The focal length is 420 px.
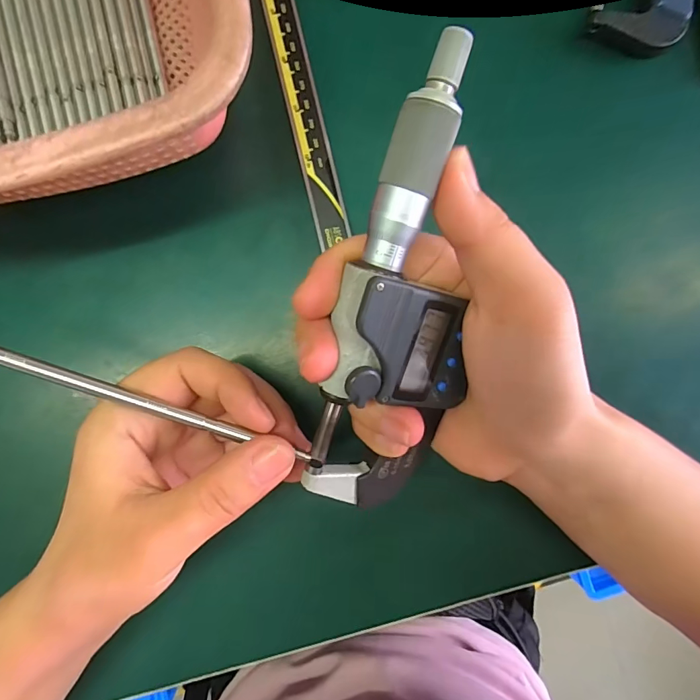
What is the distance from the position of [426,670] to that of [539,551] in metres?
0.13

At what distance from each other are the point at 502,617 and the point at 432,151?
14.36 inches

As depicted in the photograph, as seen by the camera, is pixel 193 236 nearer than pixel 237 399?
No

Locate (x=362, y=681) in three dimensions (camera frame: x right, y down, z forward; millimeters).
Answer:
(7, 200, 253)

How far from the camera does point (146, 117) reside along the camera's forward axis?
140 millimetres

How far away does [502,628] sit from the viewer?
0.34 meters

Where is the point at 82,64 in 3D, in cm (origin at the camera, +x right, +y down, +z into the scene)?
(-12.7, -13.5, 19.9)

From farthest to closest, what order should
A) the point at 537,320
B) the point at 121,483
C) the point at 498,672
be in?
the point at 498,672
the point at 121,483
the point at 537,320

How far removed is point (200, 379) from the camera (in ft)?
0.51

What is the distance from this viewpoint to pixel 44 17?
201 mm

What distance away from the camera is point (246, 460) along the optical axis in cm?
14.3

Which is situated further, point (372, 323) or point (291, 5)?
point (291, 5)

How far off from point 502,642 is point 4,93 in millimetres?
454

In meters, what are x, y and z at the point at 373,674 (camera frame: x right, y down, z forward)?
(0.015, 0.198, 0.255)

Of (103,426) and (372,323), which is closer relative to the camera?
(372,323)

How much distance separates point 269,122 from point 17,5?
0.12 metres

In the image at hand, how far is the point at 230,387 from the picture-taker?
0.15m

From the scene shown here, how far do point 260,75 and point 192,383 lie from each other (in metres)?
0.17

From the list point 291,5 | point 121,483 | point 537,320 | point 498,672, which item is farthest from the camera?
point 498,672

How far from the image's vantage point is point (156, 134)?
14.1 cm

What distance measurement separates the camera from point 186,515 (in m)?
0.14

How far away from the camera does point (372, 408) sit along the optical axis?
147 millimetres

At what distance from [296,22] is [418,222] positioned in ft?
0.51
